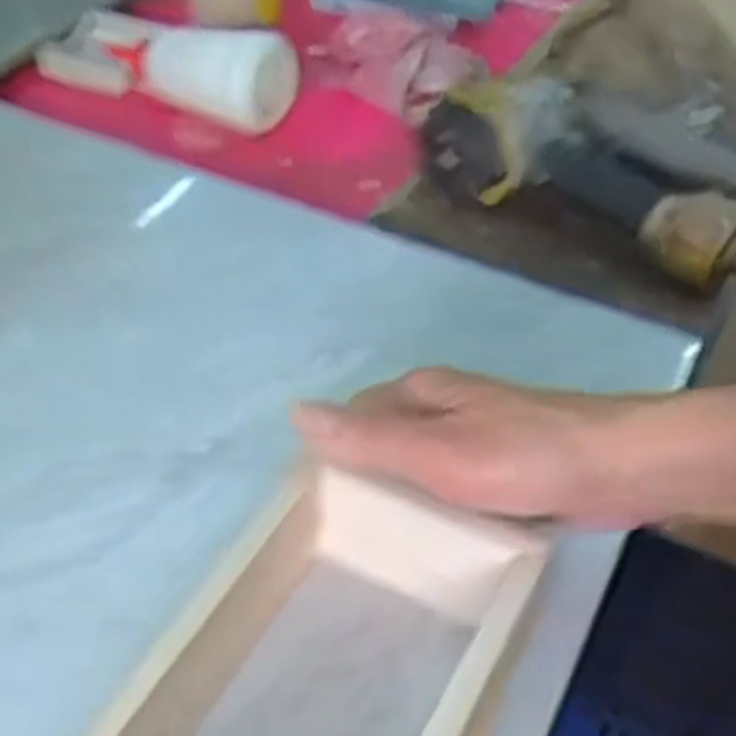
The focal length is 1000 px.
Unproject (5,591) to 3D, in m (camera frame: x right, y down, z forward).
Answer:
(-0.148, 0.091, 0.405)

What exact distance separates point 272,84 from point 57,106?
18.6 centimetres

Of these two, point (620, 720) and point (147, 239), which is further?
point (620, 720)

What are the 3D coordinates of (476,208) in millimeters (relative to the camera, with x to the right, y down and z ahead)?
(67, -98, 617)

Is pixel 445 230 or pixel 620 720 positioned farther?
pixel 620 720

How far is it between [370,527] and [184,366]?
15.7 cm

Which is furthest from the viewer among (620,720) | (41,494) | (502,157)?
(620,720)

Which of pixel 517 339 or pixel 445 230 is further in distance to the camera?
pixel 445 230

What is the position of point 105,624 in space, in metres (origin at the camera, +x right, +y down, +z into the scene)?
(-0.104, 0.101, 0.392)

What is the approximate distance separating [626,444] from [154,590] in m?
0.197

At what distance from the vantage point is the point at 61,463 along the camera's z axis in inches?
17.57

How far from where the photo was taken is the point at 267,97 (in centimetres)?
67.8

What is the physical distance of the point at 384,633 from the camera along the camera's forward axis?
1.309 ft

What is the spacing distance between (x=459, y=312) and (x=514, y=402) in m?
0.185

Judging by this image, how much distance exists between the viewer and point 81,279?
542 millimetres

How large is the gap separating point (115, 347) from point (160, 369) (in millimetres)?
27

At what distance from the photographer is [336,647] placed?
1.291 feet

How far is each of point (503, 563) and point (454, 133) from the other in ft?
1.049

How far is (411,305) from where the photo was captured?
0.538 metres

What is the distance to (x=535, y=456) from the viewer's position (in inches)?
13.54

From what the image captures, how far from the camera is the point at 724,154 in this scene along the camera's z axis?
671mm

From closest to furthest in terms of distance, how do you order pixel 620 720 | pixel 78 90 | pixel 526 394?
pixel 526 394 → pixel 78 90 → pixel 620 720

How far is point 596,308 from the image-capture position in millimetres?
548
